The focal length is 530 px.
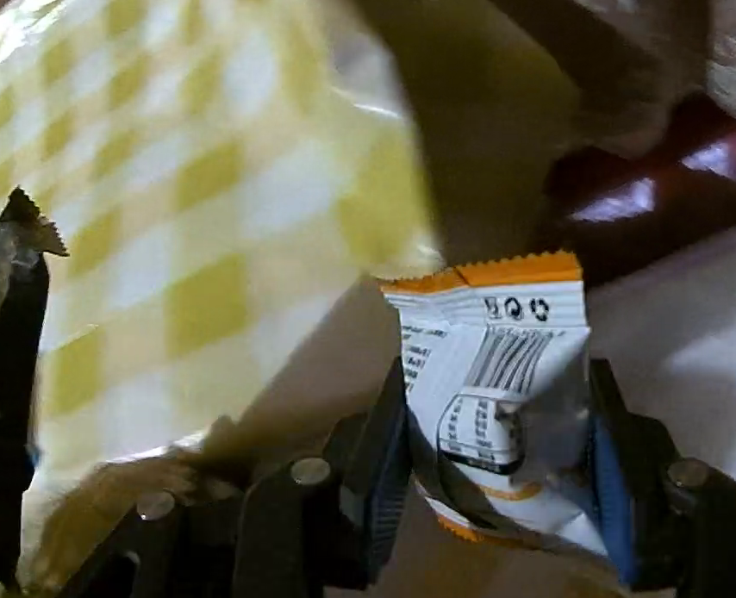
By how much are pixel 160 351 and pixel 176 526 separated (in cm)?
22.0

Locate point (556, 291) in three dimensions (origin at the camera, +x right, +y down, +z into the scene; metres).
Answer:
(0.032, -0.001, 0.088)

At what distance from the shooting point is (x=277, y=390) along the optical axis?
236 millimetres

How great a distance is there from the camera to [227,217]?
312mm

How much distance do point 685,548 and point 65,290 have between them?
15.79 inches

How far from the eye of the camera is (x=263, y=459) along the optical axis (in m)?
0.245

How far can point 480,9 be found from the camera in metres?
0.340

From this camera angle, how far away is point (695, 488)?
68 millimetres

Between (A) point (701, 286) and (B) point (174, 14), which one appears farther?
(B) point (174, 14)

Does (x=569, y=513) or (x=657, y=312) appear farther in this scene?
(x=657, y=312)

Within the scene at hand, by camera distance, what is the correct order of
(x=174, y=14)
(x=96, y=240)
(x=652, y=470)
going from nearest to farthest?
(x=652, y=470) < (x=96, y=240) < (x=174, y=14)

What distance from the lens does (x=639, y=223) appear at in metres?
0.967

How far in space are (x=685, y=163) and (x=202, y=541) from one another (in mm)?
1189

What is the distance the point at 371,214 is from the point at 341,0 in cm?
12.3

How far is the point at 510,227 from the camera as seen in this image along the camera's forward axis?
18.74 inches

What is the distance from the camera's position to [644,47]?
0.653 meters

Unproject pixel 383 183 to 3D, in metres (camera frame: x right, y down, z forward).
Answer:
(0.007, -0.056, 0.257)
